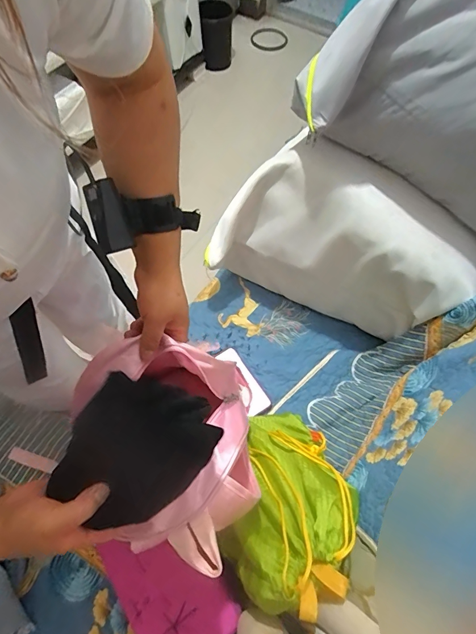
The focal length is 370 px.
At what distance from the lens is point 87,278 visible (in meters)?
0.721

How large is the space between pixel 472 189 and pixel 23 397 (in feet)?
2.899

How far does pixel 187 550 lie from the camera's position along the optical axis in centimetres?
39.8

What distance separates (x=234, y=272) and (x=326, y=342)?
0.284m

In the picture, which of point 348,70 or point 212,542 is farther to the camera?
point 348,70

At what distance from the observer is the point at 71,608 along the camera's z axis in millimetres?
603

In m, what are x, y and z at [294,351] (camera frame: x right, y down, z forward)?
(0.132, 0.082, 0.845)

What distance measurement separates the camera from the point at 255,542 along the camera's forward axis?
1.537ft

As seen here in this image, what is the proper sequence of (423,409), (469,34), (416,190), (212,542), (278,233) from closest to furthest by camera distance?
(212,542) < (469,34) < (423,409) < (416,190) < (278,233)

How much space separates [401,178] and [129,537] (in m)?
0.709

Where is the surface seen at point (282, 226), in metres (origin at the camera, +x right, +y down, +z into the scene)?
(0.094, -0.184, 0.775)

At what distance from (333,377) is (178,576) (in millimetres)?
481

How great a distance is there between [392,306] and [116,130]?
1.867 feet

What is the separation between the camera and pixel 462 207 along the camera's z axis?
637 mm

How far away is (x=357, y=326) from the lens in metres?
0.841

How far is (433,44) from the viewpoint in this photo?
52.1 centimetres

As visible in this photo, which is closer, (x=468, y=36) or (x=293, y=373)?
(x=468, y=36)

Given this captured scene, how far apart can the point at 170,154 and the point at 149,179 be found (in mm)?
33

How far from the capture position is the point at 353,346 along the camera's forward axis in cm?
83.6

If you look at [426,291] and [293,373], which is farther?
[293,373]

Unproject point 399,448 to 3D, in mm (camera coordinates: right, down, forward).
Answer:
(265, 216, 580)

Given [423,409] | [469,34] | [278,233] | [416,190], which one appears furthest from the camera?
[278,233]

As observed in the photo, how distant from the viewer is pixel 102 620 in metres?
0.588
